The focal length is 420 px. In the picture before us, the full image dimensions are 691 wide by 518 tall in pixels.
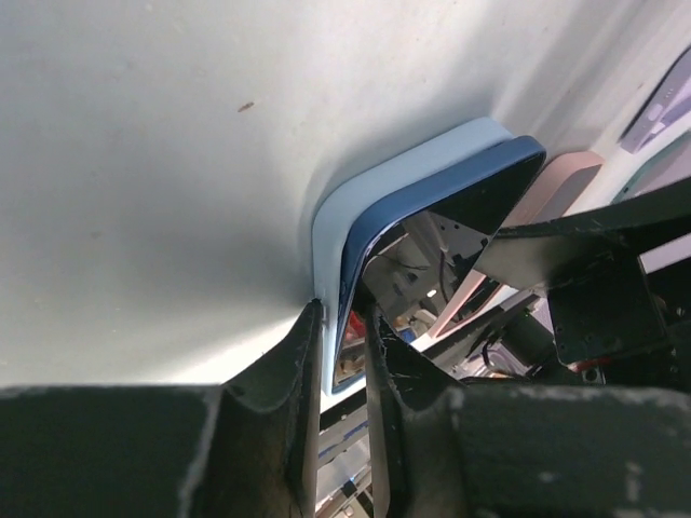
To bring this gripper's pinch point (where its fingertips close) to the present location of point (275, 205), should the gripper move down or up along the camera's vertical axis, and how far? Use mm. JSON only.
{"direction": "up", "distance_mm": 31}

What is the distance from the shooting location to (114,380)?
10.6cm

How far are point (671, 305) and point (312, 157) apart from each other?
18.9 cm

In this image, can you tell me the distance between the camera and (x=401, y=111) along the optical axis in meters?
0.108

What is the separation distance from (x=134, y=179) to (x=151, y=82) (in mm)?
17

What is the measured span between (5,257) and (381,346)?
0.243ft

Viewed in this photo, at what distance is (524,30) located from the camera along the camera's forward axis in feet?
0.390

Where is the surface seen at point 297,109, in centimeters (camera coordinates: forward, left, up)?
(8.4, 1.0, 3.1)

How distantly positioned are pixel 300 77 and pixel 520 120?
0.372 feet

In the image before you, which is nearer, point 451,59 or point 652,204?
point 451,59

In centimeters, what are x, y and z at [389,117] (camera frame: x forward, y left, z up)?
(10.6, -1.0, 3.6)

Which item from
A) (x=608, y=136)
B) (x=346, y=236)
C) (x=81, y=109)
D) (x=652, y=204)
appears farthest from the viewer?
(x=608, y=136)

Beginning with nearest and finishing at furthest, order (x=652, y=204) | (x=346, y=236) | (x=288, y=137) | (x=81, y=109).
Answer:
(x=81, y=109) → (x=288, y=137) → (x=346, y=236) → (x=652, y=204)

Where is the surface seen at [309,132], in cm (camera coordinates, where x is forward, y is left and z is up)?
(9.1, 0.9, 2.8)

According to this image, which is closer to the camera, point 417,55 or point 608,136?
point 417,55

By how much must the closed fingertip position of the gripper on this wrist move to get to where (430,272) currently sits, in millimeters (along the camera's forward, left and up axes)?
(14, -33, 14)

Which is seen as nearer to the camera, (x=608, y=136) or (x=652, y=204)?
(x=652, y=204)

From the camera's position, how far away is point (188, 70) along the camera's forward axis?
0.064 m

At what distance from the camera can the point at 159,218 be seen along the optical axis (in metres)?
0.080

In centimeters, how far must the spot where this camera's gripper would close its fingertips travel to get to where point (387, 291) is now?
1.7

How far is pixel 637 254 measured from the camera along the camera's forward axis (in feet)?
0.630

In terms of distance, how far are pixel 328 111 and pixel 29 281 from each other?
64 millimetres

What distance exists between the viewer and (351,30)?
79 mm

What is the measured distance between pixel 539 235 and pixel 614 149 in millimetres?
183

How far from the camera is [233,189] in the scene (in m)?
0.088

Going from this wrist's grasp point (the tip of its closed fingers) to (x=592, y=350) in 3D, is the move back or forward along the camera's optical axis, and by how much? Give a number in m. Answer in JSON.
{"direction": "forward", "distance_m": 0.055}

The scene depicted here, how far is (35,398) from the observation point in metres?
0.034
